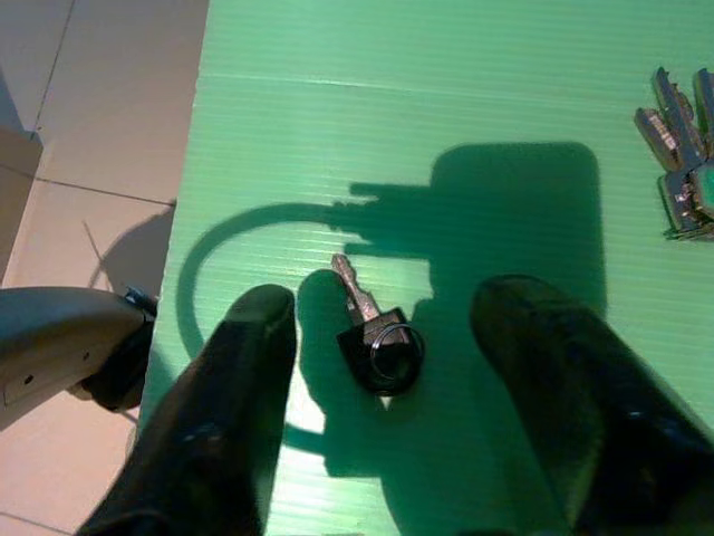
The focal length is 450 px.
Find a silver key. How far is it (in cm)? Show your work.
Location: (363, 309)
Endpoints: (335, 254), (367, 319)
Size in the image = sqrt((367 - 335)^2 + (319 - 254)^2) = 72 px
True size: about 2.2 cm
Depth = focal length * true size / size in the image = 450 * 2.2 / 72 = 13.8 cm
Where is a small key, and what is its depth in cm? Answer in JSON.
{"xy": [383, 348], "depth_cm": 12.6}
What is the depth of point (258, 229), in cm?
14.1
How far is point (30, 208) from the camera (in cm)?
75.9
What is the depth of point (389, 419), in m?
0.128
